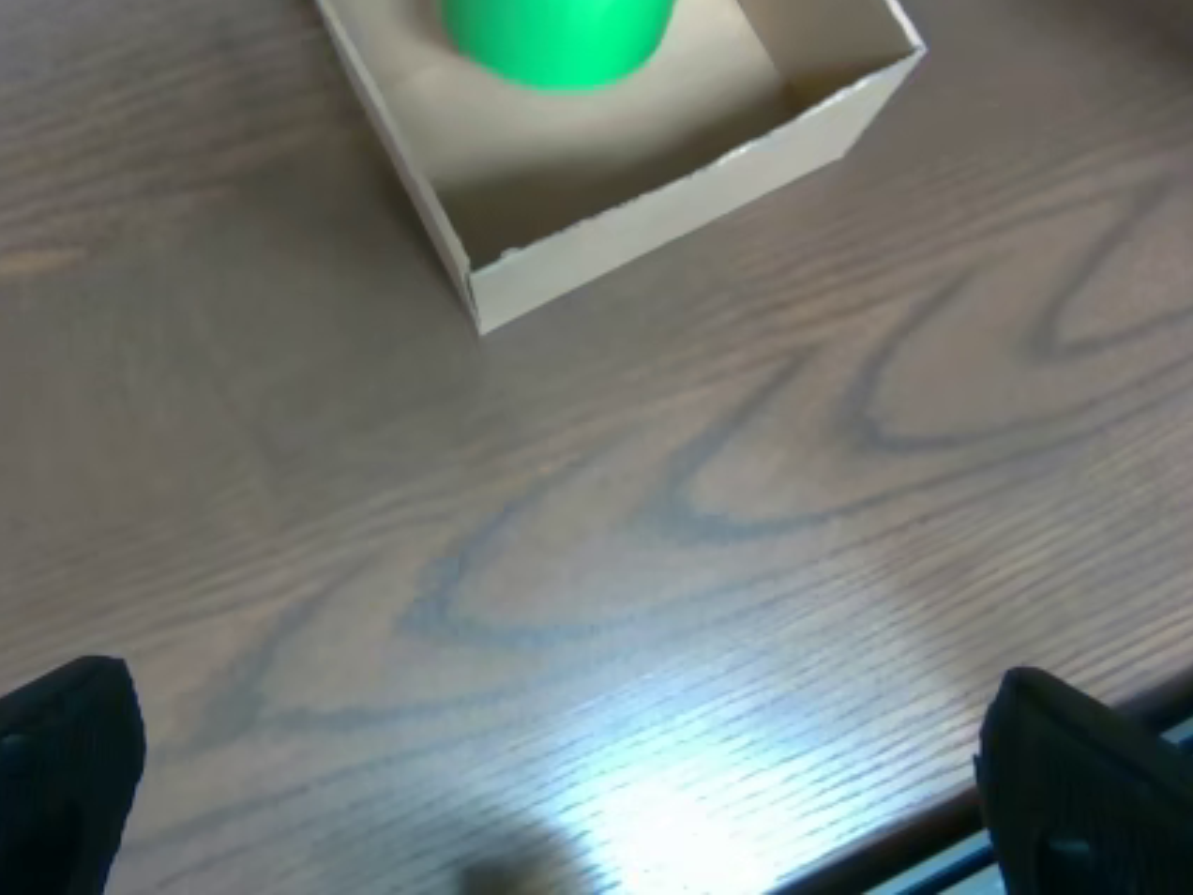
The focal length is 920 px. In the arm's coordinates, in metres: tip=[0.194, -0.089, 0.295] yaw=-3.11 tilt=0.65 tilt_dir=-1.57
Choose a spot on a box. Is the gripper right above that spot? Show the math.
Box: at (558, 178)
Spot straight below the gripper: (531, 601)
Error right in the image ≈ 0.009 m
Error up in the image ≈ 0.193 m
Image right, in the arm's axes = (cos(yaw), sin(yaw)) = (cos(-3.11), sin(-3.11)) = (-1.000, -0.032)
Image up, in the arm's axes = (-sin(yaw), cos(yaw)) = (0.032, -1.000)
Move = error right × image right + error up × image up = 0.009 × (-1.000, -0.032) + 0.193 × (0.032, -1.000) = (-0.003, -0.193) m
Goal = tip + move = (0.194, -0.089) + (-0.003, -0.193) = (0.191, -0.282) m
Distance to move = √((-0.003)² + (-0.193)²) = 0.193 m
Lined up (within 0.02 m)? 0.193 ≥ 0.02, so no
